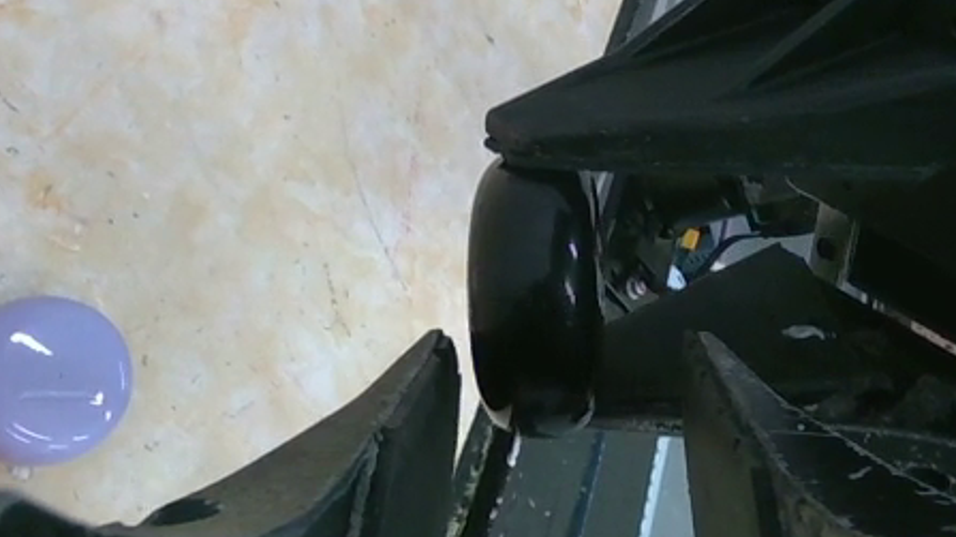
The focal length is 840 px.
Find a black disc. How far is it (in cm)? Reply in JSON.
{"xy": [531, 298], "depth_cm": 12.1}
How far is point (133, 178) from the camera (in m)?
0.291
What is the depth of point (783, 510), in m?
0.081
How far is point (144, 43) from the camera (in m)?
0.304
